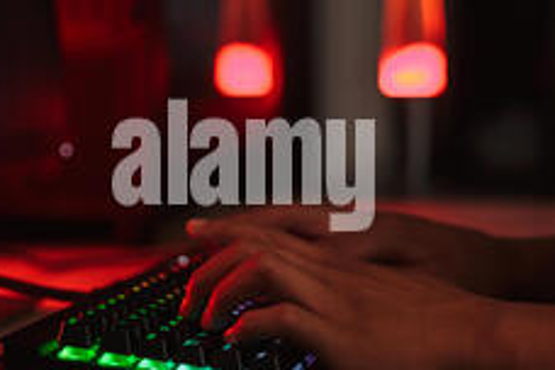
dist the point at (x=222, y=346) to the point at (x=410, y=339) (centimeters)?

about 9.8 cm

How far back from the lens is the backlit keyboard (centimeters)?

about 96.8 cm

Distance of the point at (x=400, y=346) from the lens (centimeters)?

about 95.9 cm

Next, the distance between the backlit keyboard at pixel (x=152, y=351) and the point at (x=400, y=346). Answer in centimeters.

about 12.8 cm

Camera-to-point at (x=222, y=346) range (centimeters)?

about 97.5 cm

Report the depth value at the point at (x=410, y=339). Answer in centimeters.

about 96.0 cm

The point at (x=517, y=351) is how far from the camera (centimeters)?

about 94.9 cm

